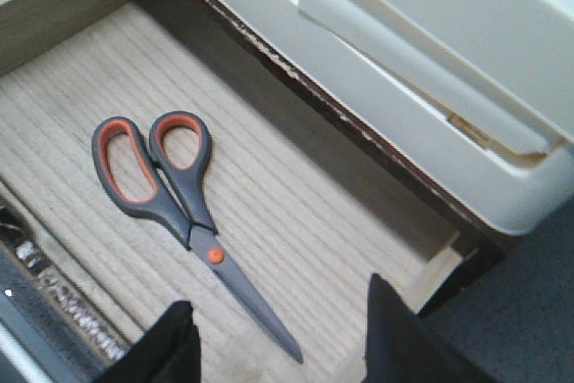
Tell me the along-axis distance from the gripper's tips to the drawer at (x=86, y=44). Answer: ~11.3 inches
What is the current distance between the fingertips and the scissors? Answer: ~8.0 inches
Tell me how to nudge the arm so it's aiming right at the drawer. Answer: 5.7 inches left and 1.8 inches up
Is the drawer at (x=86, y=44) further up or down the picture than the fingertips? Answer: up
